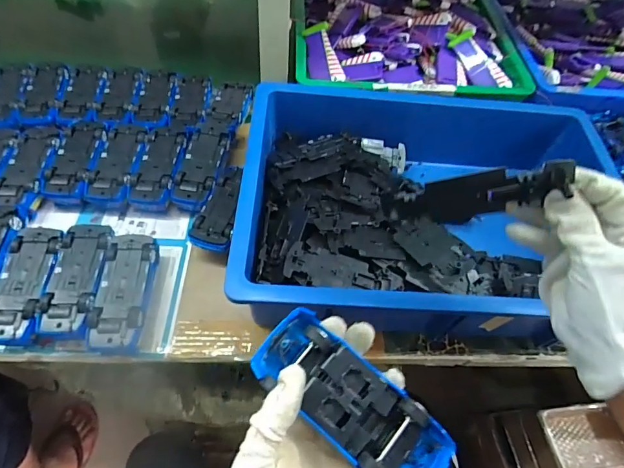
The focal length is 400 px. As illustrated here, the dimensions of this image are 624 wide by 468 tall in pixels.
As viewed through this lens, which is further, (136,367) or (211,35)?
(211,35)

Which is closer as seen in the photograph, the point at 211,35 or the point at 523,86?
the point at 523,86

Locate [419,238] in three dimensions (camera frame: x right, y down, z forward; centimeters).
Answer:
(12.1, 0.5, 45.4)

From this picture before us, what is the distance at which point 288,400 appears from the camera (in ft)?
0.73

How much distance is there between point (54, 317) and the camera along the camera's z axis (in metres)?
0.41

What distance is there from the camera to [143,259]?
44.8 cm

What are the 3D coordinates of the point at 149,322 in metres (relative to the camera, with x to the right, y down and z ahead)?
(-0.180, 0.098, 0.449)

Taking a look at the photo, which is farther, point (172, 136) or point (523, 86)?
point (523, 86)

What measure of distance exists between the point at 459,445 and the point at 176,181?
2.198ft

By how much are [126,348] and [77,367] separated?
160mm

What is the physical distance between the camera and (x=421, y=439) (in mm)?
266

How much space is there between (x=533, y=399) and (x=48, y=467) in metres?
1.20

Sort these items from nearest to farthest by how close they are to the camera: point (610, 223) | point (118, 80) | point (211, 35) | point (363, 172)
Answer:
1. point (610, 223)
2. point (363, 172)
3. point (118, 80)
4. point (211, 35)

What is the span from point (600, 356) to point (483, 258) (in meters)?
0.25

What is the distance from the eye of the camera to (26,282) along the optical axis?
429mm

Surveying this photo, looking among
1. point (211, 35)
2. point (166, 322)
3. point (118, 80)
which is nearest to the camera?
point (166, 322)

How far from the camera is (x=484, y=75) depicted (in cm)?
64.9

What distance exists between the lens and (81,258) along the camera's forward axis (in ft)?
1.47

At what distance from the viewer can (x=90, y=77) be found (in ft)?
2.07

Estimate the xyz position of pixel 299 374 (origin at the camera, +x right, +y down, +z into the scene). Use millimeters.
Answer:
(-7, 80, 229)

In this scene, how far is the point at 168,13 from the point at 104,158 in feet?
3.65

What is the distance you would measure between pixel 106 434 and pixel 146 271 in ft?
2.62

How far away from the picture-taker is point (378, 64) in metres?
0.63
